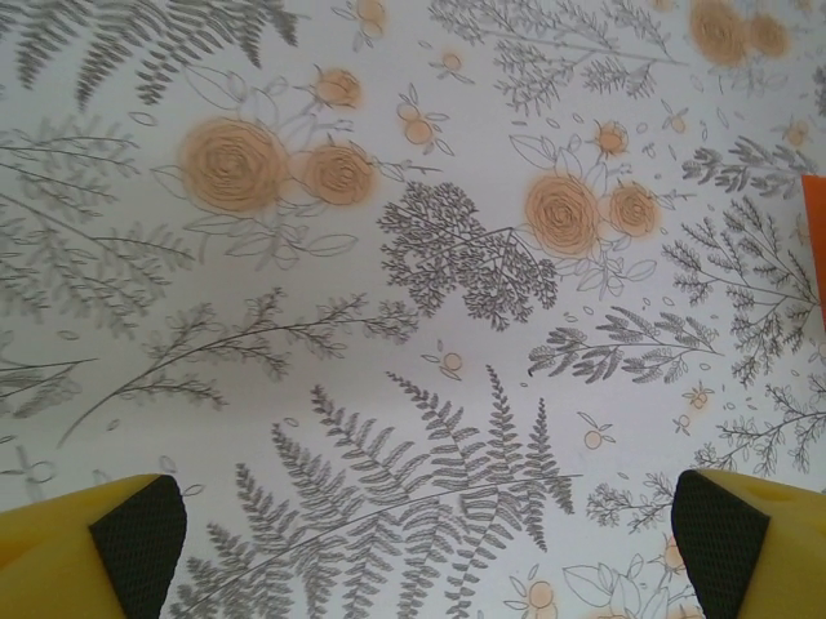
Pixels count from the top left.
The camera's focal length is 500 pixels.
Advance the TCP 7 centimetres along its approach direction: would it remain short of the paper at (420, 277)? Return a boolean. true
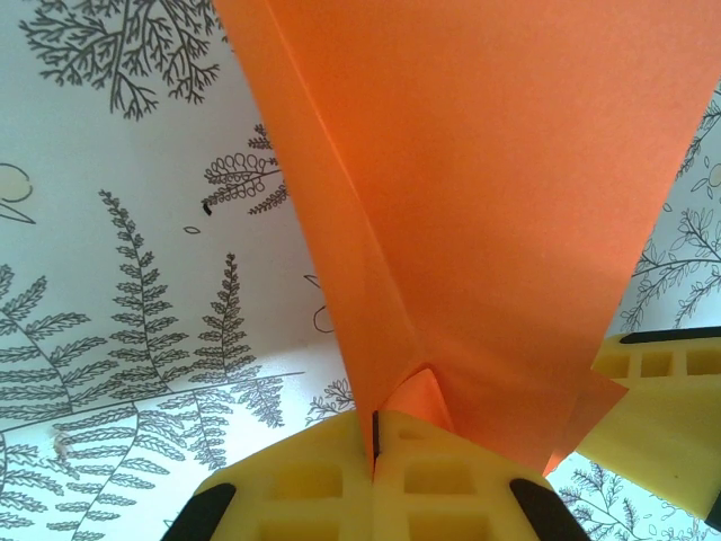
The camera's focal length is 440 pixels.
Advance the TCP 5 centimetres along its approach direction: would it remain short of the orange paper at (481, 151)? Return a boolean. false
